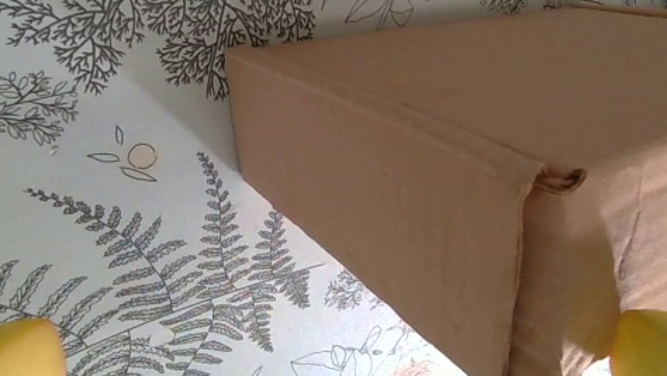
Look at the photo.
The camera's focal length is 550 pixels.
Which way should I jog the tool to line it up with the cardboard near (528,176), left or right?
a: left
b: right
b: right
